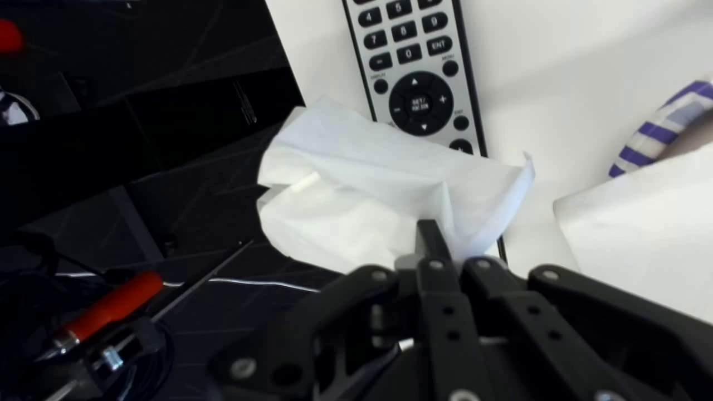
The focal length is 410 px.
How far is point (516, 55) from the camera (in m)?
0.195
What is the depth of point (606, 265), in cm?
15.5
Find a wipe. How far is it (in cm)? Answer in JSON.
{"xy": [357, 219], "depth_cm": 18.0}
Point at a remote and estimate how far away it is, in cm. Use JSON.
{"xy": [407, 31], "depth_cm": 18.6}
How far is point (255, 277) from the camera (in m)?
1.314
